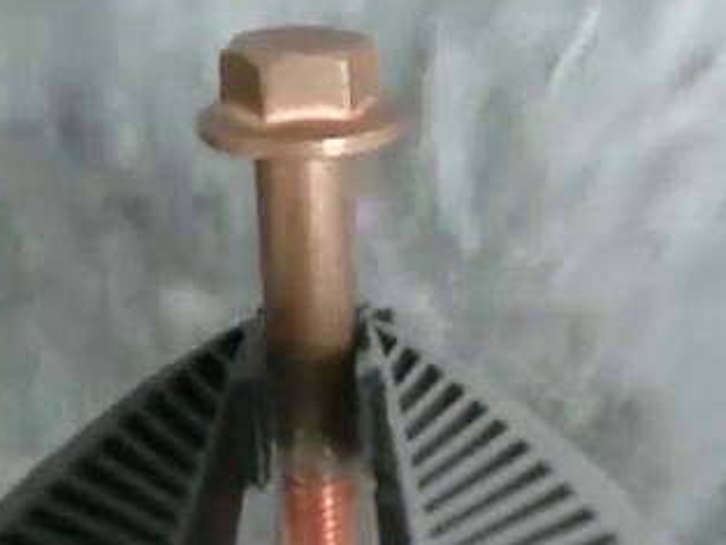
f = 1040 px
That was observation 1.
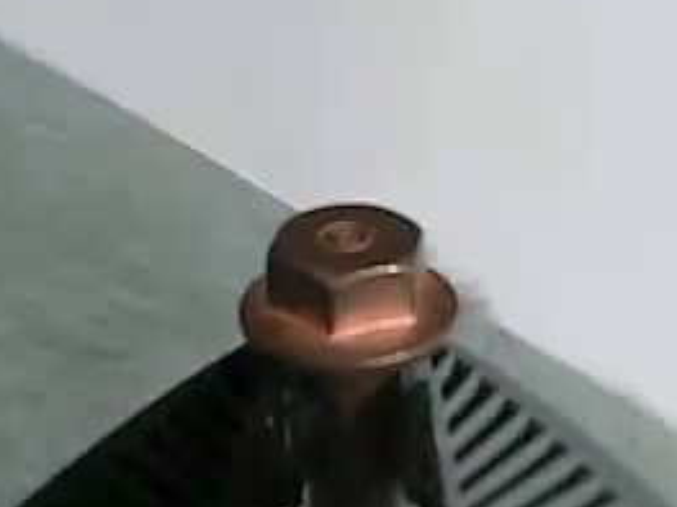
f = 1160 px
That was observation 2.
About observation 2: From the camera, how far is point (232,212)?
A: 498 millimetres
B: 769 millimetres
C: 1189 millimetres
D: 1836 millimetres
A: 498 millimetres
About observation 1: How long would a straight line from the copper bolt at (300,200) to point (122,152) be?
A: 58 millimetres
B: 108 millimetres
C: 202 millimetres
A: 58 millimetres
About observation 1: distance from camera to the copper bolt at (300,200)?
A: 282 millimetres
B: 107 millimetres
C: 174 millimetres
B: 107 millimetres
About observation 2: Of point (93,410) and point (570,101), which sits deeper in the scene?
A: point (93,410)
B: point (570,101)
B: point (570,101)
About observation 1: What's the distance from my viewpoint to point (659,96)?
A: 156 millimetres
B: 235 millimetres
A: 156 millimetres
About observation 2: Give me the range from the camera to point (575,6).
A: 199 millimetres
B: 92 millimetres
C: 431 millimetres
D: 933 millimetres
C: 431 millimetres
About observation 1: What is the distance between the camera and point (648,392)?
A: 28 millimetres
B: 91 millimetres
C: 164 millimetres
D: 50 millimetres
C: 164 millimetres
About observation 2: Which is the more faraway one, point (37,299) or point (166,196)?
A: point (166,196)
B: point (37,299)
A: point (166,196)
